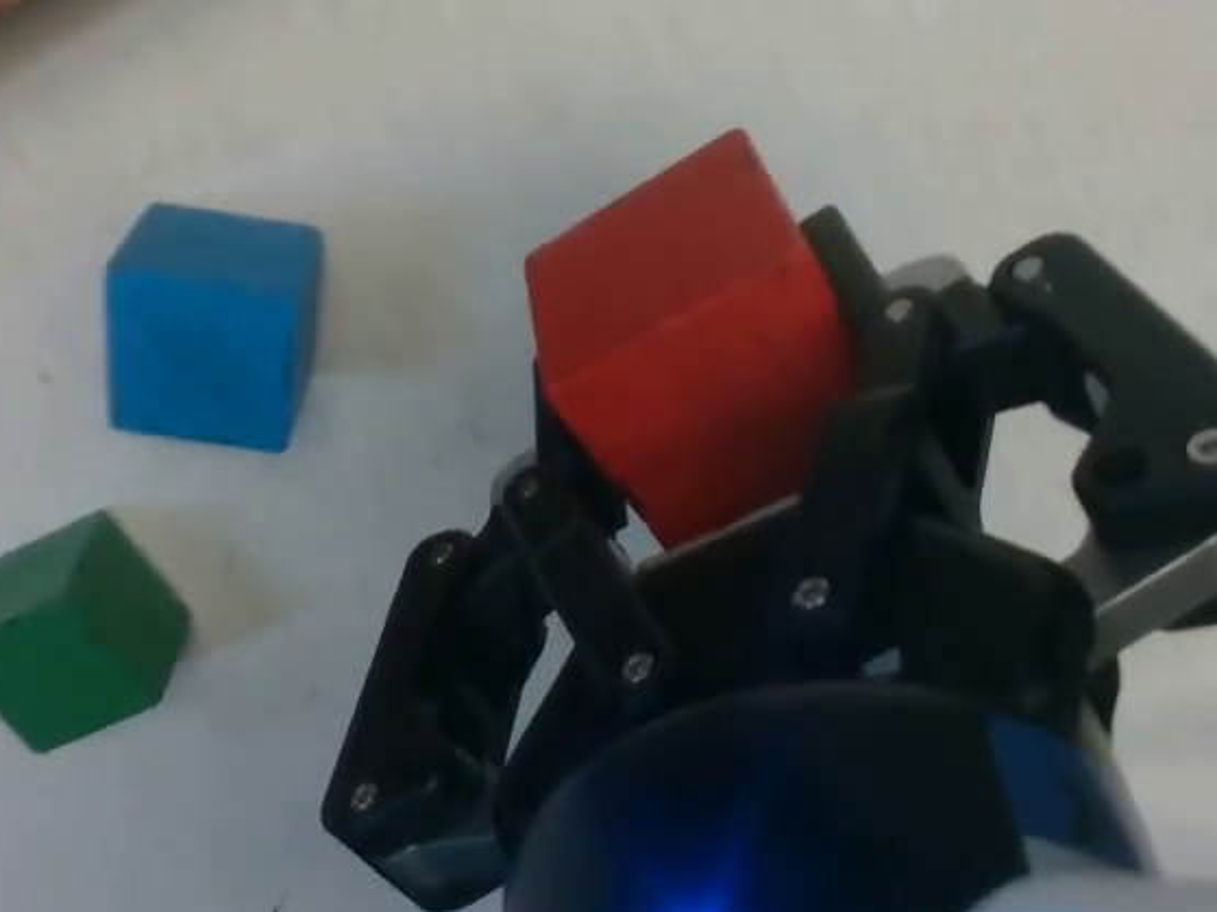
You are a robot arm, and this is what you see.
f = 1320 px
**Quick check: is the blue block @ column 207, row 290 more than 8cm wide? (yes/no)**
No.

**How do I get the green block @ column 68, row 634 to the location of the blue block @ column 207, row 290? Answer in camera directions: left/right, up/down, forward/back. (Unit: cm) Count right and up and forward as positive.**
(+5.7, +9.4, -6.2)

